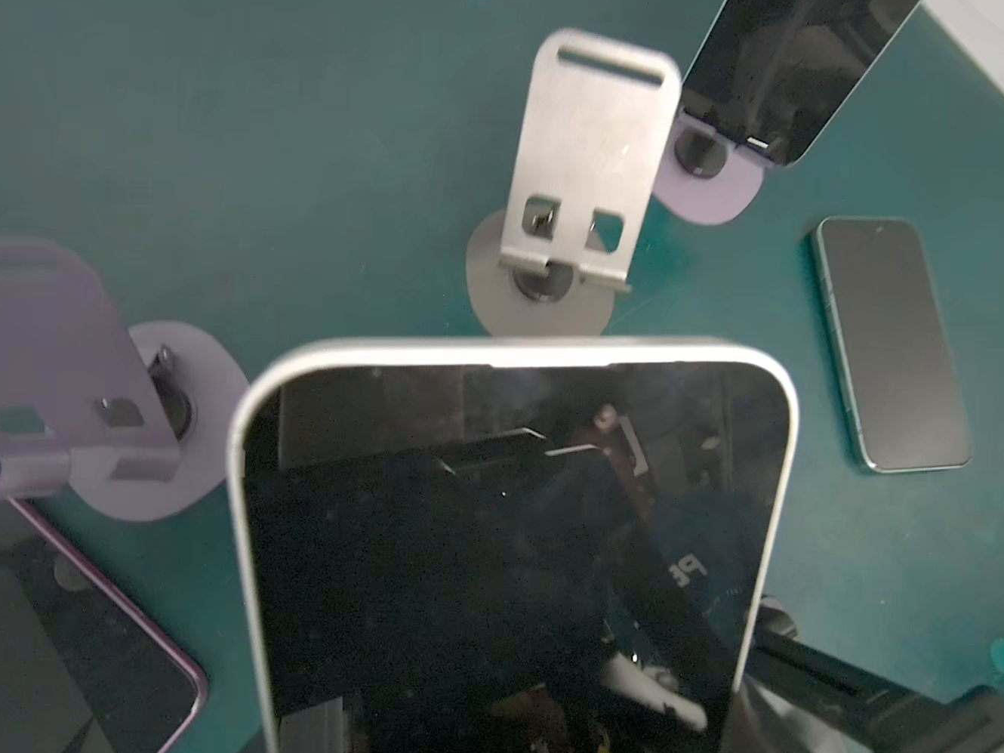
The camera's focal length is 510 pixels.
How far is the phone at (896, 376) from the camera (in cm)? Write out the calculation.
Actual size ≈ 14.8 cm
Edges: (859, 218), (919, 470)
Size in the image = √((919 − 859)² + (470 − 218)²) = 259 px
Distance from the camera = focal length × actual size / size in the image = 510 × 14.8 / 259 = 29.1 cm
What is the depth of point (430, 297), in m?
0.264
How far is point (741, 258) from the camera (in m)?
0.302
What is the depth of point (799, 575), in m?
0.264
